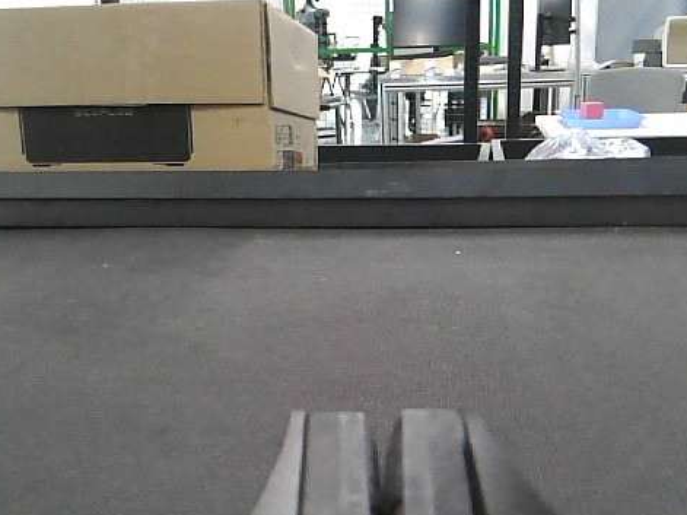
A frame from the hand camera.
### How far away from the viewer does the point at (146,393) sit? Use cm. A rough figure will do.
approx. 53 cm

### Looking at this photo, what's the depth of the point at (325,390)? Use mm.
approx. 516 mm

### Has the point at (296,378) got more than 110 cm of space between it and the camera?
nope

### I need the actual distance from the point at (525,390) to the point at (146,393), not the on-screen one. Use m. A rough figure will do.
approx. 0.27 m

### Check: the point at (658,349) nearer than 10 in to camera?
nope

